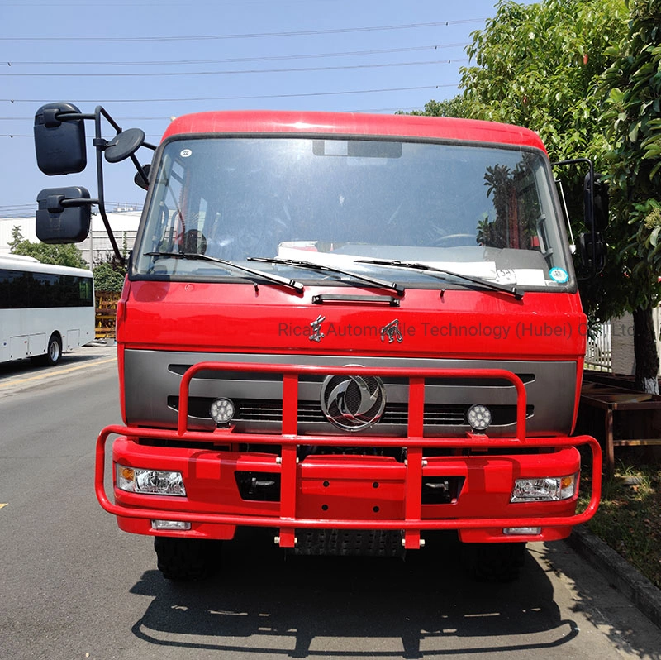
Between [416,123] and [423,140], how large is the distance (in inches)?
4.8

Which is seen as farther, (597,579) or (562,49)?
(562,49)

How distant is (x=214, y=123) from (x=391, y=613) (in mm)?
2802

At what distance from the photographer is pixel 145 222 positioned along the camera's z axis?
12.4 ft

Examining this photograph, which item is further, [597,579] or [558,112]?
[558,112]

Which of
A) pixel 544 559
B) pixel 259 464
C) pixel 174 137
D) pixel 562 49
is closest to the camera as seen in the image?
pixel 259 464

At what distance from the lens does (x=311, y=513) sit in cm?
320

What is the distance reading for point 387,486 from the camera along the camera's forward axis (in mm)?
3176

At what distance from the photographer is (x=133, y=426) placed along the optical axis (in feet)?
11.4

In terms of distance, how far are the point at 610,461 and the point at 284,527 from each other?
3.74 metres

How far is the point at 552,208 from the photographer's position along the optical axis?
3.89 meters

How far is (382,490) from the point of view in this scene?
3176mm

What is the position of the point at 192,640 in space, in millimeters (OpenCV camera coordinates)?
(-665, 1492, 3428)

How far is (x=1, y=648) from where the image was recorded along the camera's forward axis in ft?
10.9

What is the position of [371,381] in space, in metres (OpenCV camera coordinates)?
(0.19, 0.24, 3.33)

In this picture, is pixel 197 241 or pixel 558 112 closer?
pixel 197 241

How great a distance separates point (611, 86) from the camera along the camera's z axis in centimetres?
438

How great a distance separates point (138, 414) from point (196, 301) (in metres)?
0.61

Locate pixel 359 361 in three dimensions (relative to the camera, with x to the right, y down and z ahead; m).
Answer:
(0.14, 0.15, 3.34)

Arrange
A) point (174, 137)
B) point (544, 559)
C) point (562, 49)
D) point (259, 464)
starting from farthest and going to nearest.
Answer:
point (562, 49) > point (544, 559) > point (174, 137) > point (259, 464)

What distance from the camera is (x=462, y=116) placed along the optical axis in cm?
939

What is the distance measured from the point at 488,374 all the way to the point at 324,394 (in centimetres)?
76

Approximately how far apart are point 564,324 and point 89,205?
2.60 meters
